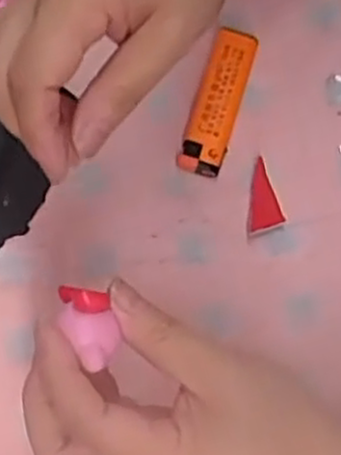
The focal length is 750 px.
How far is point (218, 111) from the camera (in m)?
0.40
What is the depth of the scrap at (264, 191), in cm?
40.0
